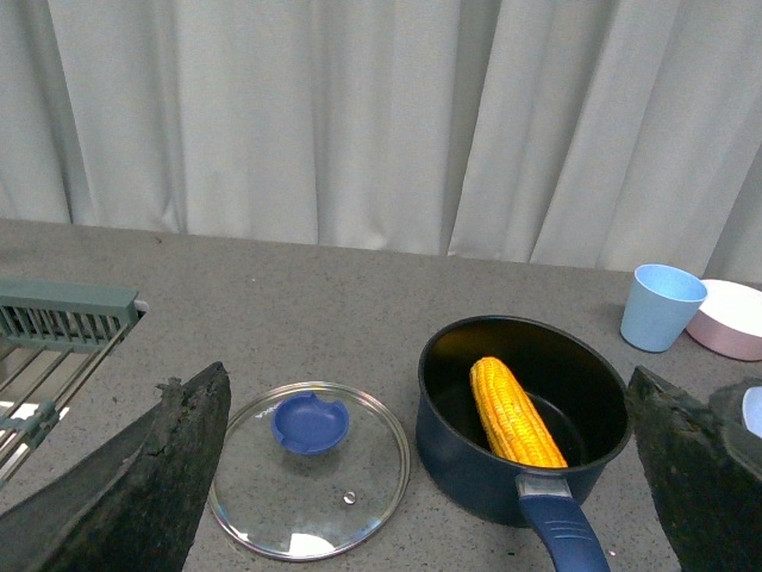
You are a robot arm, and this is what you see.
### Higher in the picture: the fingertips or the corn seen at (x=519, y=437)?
In the picture, the fingertips appear higher than the corn seen at (x=519, y=437).

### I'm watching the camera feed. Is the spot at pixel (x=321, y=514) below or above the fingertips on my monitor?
In the picture, the spot at pixel (x=321, y=514) is below the fingertips.

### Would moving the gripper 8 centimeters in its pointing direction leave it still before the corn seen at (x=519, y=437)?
yes

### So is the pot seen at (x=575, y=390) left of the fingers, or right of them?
Pretty sure it's right.

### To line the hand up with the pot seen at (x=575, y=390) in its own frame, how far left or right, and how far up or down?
The sideways and vertical offset from the gripper's axis to the pot seen at (x=575, y=390) is 16.9 centimeters right and 22.6 centimeters down.

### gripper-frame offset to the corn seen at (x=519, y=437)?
Go 9.7 centimeters right, 20.9 centimeters down and 18.0 centimeters forward.

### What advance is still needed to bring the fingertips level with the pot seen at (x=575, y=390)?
About 25.3 centimeters.

